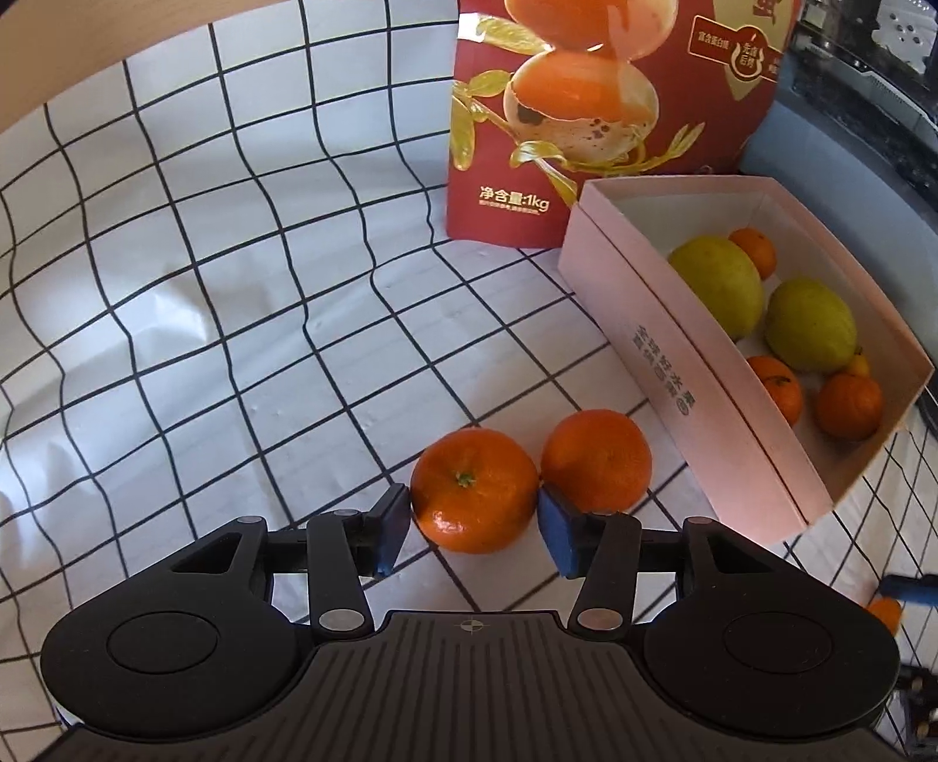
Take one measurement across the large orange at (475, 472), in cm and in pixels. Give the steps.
True span ≈ 4.6 cm
Endpoints: (465, 552), (482, 428)
Span in the image = √((482 - 465)² + (552 - 428)²) = 125 px
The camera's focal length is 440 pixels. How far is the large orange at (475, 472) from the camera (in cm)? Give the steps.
Distance from the camera = focal length · true span / span in the image = 440 · 4.6 / 125 = 16.2 cm
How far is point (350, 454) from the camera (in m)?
0.193
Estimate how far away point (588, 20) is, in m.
0.148
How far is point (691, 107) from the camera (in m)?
0.195
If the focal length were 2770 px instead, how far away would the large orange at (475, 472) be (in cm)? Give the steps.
Distance from the camera = focal length · true span / span in the image = 2770 · 4.6 / 125 = 101.9 cm
